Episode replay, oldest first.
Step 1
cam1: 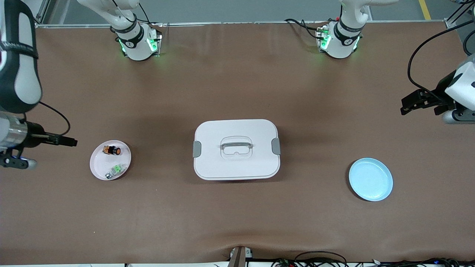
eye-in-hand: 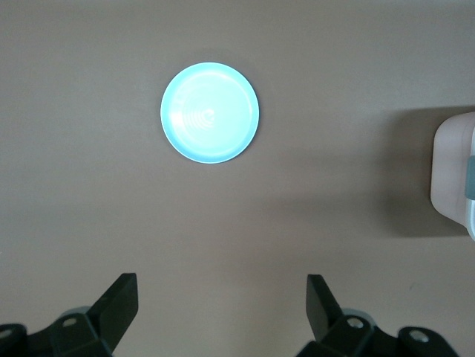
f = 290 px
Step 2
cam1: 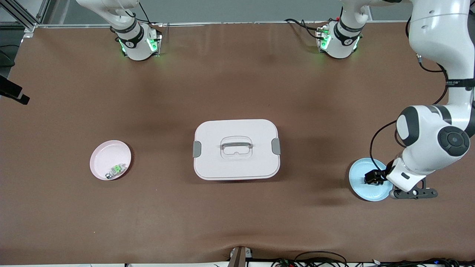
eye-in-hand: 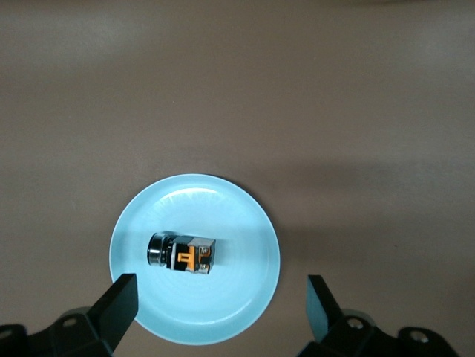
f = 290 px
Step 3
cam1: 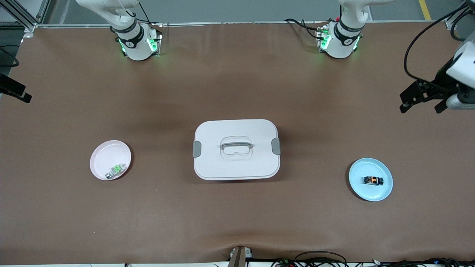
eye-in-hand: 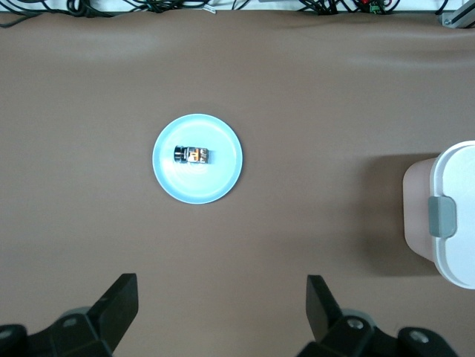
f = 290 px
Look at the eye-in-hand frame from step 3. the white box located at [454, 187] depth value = 0.451m
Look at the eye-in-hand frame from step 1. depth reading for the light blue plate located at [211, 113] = 0.554m
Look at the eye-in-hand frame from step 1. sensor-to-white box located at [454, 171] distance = 0.475m
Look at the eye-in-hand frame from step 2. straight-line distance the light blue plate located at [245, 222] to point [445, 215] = 0.219m
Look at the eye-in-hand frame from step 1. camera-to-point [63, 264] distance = 0.615m
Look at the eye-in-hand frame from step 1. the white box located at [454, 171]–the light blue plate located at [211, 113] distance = 0.436m
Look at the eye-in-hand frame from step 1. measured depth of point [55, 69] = 0.552m
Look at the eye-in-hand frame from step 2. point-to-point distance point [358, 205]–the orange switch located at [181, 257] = 0.198m
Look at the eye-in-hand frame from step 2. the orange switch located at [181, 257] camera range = 0.290m
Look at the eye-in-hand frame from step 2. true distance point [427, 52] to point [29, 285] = 0.525m
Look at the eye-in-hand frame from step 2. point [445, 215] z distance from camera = 0.312m
